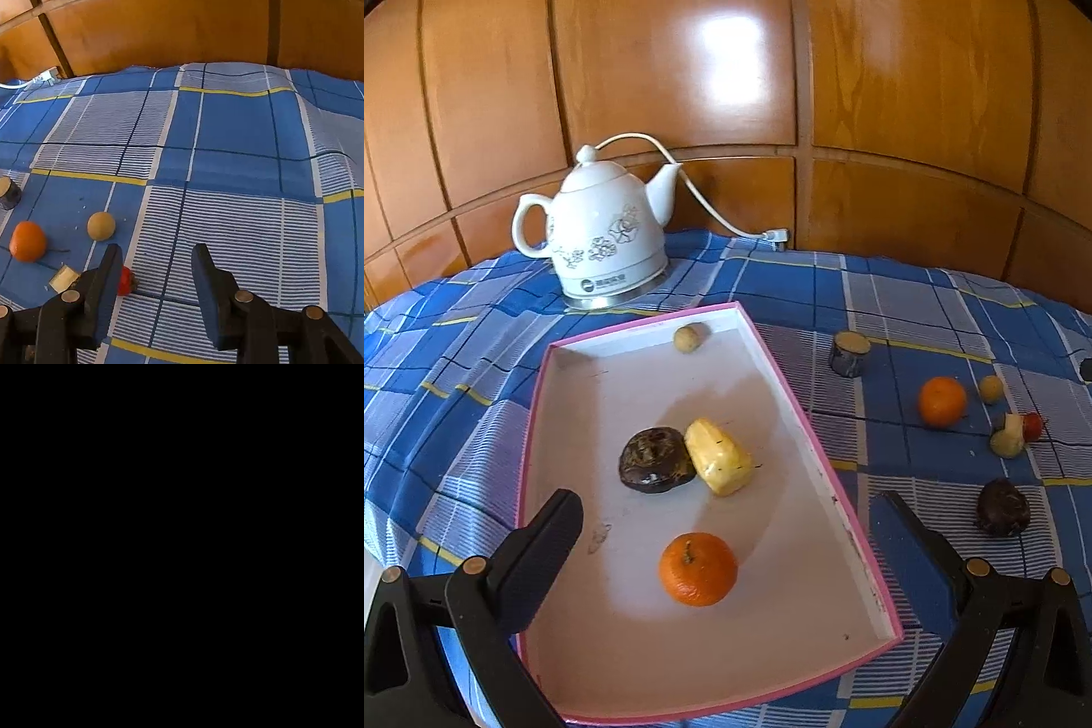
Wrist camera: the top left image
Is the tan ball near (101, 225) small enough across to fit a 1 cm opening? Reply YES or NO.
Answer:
NO
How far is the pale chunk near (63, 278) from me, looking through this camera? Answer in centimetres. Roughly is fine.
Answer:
18 cm
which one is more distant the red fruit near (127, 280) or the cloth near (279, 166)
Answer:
the cloth
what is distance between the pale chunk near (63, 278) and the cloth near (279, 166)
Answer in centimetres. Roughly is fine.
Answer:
23 cm
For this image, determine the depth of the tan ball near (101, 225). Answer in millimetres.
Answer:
210 mm
